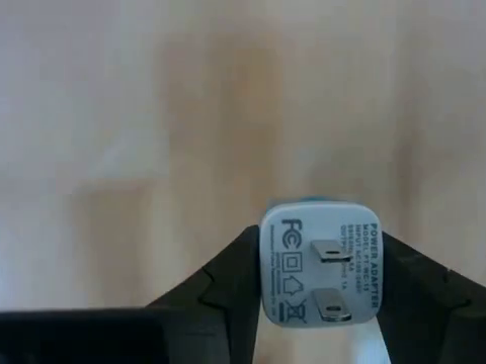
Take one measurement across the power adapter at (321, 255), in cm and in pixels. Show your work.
Physical span ≈ 3.4 cm
Edges: (321, 200), (321, 327)
Span in pixels = 327 - 200 = 127 px
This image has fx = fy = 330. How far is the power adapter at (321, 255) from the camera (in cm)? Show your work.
Depth = focal length × physical span / span in pixels = 330 × 3.4 / 127 = 8.8 cm
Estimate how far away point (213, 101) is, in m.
0.12
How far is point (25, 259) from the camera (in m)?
0.14
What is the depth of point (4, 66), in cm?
11.4
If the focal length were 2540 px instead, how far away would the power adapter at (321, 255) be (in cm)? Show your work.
Depth = focal length × physical span / span in pixels = 2540 × 3.4 / 127 = 68.0 cm
